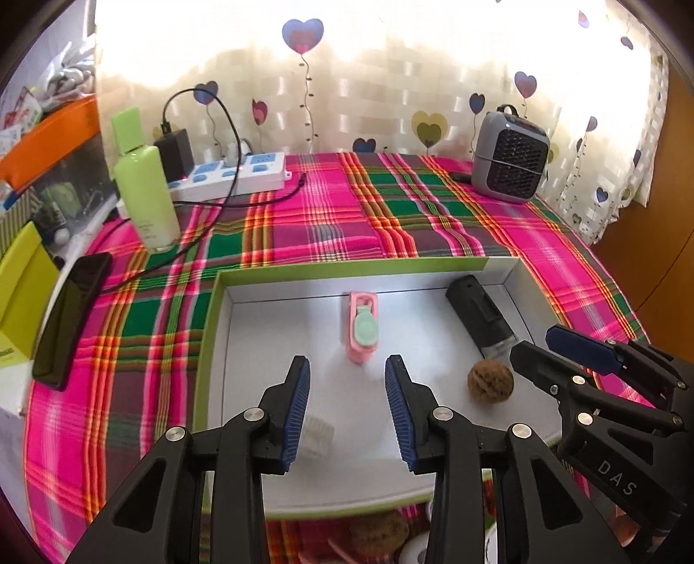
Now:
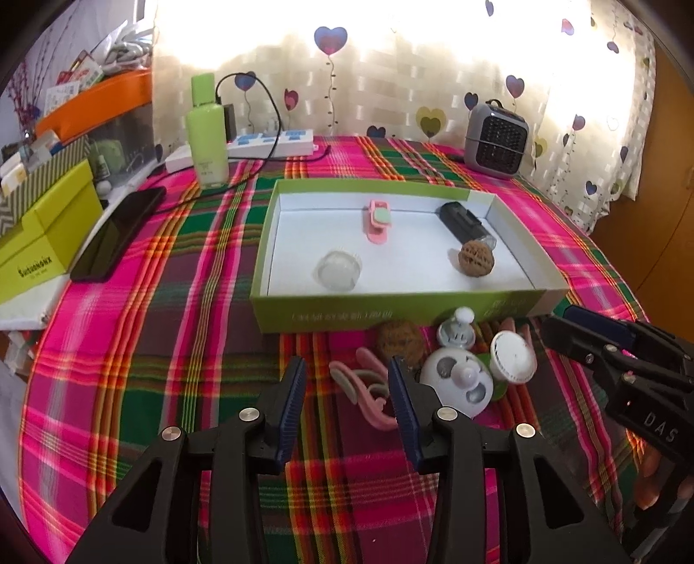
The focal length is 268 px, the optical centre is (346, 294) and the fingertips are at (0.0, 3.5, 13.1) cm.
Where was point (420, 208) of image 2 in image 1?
[420, 286]
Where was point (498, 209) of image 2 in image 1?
[520, 279]
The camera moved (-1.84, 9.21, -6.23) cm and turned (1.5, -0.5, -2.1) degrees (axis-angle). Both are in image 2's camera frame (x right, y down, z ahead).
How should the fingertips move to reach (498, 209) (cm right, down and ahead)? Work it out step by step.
Match in image 1: (520, 279)
Lens distortion: too large to triangulate
Depth by eye ≈ 25.3 cm
Right of the camera ≈ 16.9 cm
Down from the camera ≈ -9.5 cm
From the fingertips = (right, down, depth) − fingertips = (16.9, -9.5, 25.3) − (0.0, 3.5, 13.1) = (16.9, -13.0, 12.2) cm
Between the fingers? no
